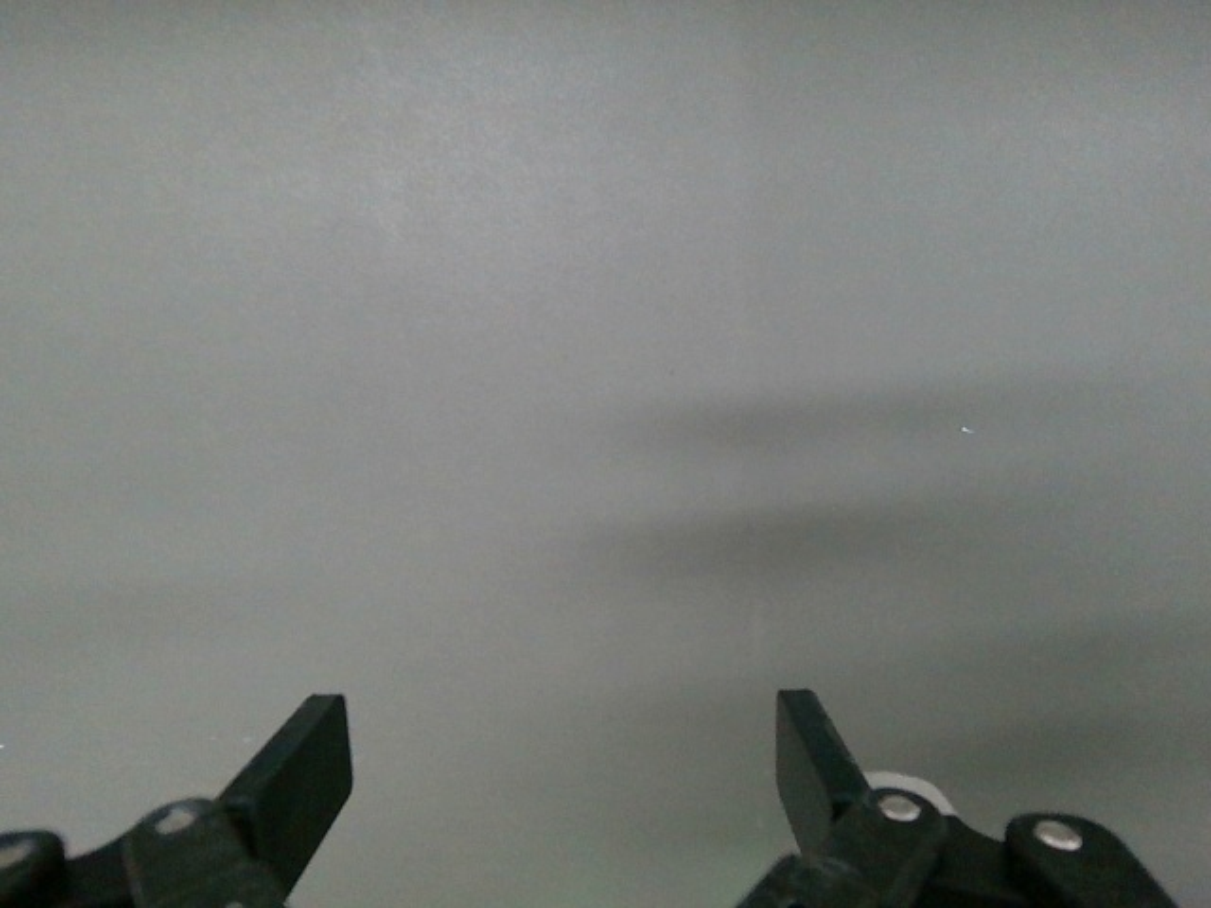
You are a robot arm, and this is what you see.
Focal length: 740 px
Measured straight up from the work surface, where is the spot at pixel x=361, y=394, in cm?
approx. 0.0 cm
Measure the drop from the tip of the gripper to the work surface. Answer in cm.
approx. 31.5 cm
